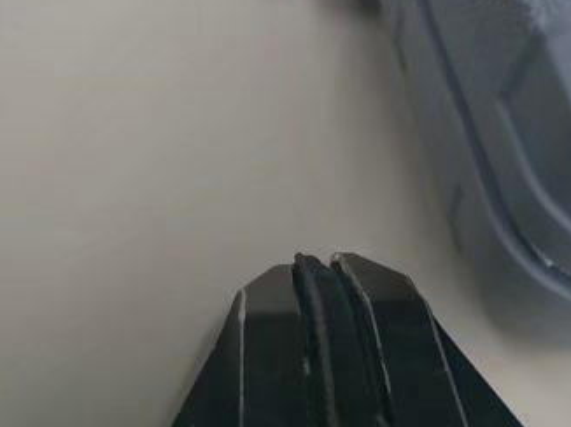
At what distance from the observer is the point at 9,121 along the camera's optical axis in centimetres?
11.9

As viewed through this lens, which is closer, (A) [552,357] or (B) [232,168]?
(A) [552,357]

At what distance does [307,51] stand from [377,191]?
0.031 m

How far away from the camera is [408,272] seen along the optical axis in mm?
102

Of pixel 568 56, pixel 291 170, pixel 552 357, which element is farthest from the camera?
pixel 291 170

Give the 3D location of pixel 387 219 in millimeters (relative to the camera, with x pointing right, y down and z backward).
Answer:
(16, 1, -107)

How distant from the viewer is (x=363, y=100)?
0.117 meters

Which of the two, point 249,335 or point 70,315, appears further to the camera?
point 70,315

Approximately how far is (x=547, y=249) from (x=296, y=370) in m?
0.031

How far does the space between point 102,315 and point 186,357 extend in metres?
0.015

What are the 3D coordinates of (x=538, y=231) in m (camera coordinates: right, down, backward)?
(0.028, 0.002, -0.076)

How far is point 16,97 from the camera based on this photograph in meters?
0.122

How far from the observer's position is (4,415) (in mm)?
94

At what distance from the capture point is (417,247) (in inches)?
4.10

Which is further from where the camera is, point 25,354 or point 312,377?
point 25,354

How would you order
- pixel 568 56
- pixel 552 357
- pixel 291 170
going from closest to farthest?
pixel 568 56, pixel 552 357, pixel 291 170

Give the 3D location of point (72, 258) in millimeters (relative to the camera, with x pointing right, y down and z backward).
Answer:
(-33, 7, -107)

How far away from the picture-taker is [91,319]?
0.100 m

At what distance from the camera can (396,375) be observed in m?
0.066

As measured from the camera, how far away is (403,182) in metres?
0.110

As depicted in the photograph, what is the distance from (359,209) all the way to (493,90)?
0.117ft

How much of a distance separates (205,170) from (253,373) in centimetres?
5.3
